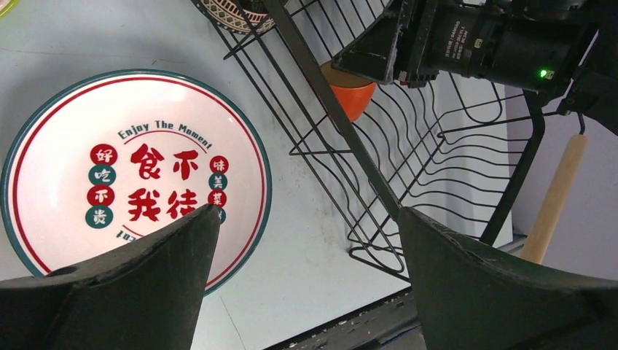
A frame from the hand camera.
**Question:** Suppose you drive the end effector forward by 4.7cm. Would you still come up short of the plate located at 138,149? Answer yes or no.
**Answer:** Yes

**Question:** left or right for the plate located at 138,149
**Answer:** left

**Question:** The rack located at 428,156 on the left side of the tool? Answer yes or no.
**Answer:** No

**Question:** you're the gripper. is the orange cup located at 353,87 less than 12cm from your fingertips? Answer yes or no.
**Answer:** No

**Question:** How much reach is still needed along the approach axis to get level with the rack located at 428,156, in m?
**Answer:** 0.270

